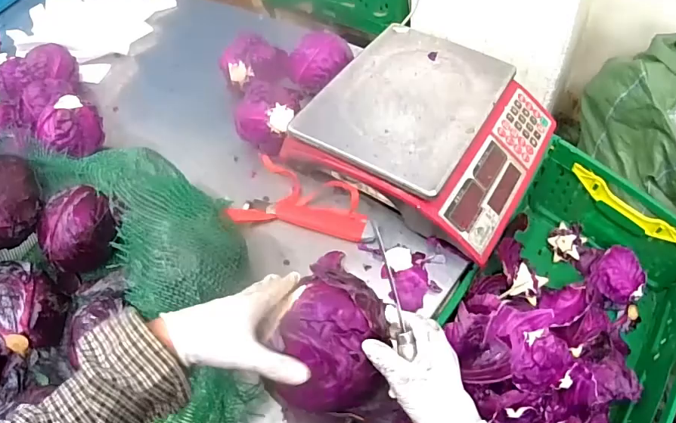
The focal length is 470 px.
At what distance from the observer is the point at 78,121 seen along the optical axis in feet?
2.198

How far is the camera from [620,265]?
0.804 metres

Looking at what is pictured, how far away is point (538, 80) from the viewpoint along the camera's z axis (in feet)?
3.923

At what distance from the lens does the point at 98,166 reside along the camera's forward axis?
0.564 m

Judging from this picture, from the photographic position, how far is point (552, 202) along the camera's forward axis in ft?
2.904

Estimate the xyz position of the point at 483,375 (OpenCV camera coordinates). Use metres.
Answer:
(0.176, 0.192, 0.511)

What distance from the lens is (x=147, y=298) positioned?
0.462 meters

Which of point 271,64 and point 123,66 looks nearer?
point 271,64

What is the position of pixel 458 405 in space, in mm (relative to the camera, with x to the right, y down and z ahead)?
(109, 168, 372)

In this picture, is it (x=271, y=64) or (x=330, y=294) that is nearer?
(x=330, y=294)

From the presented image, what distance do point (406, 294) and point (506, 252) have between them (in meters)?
0.255

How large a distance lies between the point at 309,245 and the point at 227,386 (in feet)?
0.732

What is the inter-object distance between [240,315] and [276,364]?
58 mm

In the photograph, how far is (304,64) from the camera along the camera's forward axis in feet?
2.376

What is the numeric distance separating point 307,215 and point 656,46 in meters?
1.205

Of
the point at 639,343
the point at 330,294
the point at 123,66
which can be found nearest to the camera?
the point at 330,294

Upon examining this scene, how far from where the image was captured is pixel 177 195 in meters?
0.529

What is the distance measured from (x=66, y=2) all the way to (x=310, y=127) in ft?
3.261

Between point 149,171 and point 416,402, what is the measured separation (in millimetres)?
426

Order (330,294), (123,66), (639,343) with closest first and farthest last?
(330,294)
(639,343)
(123,66)

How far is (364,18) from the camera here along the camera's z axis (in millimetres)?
1412

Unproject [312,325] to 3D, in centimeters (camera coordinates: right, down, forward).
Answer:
(-2.2, 10.2, 40.7)
